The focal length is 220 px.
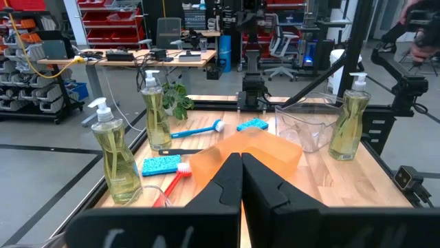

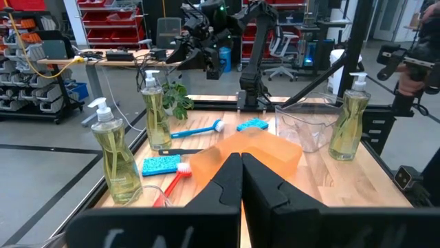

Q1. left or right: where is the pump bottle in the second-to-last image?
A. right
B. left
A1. B.

